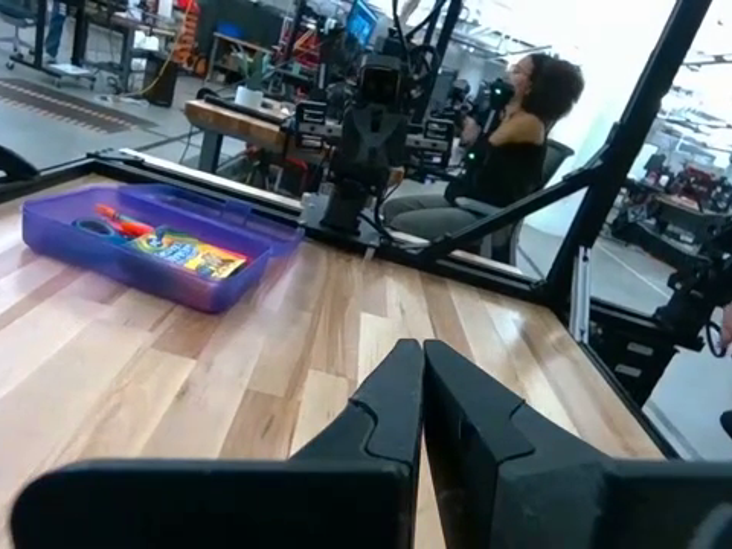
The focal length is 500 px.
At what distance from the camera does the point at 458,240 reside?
2.487 feet

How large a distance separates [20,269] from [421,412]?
484 millimetres

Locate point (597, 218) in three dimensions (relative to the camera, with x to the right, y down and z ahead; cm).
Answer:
(35.1, -8.5, 73.5)

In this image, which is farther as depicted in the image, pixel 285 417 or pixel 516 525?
pixel 285 417

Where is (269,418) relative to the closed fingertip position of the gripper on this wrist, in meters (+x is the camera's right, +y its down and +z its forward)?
(-0.084, 0.085, 0.252)

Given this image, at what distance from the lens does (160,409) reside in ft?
1.11

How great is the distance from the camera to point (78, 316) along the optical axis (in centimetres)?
40.6

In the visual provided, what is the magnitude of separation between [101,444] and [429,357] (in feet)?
0.92

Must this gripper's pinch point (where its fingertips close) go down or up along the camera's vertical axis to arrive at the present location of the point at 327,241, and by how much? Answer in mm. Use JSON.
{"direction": "up", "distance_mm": 69}

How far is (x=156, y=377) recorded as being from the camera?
0.37 metres

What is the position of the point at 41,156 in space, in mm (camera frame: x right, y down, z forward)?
(-2010, -735, 3123)

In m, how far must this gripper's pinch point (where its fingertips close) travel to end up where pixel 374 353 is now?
0.39

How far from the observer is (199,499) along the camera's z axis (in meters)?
0.03

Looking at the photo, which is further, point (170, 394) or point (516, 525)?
point (170, 394)

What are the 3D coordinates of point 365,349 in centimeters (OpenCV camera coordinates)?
(0.0, 7.5, 49.2)

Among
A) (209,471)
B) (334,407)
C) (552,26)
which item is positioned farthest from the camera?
(552,26)

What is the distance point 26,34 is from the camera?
202.58 inches

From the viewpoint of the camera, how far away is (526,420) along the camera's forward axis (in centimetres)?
6.7

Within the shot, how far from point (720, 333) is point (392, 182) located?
0.59 m

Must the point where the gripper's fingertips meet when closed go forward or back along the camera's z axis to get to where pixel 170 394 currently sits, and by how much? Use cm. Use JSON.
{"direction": "forward", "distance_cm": 24.6}

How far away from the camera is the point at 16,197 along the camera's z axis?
56.6cm

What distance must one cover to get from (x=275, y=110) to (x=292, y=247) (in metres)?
1.55

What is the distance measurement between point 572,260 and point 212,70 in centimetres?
487.4

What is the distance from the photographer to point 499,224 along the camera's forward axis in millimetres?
744

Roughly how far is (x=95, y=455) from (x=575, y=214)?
28.03 inches

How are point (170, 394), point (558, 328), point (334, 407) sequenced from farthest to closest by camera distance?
point (558, 328)
point (334, 407)
point (170, 394)

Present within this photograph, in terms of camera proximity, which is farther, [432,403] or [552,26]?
[552,26]
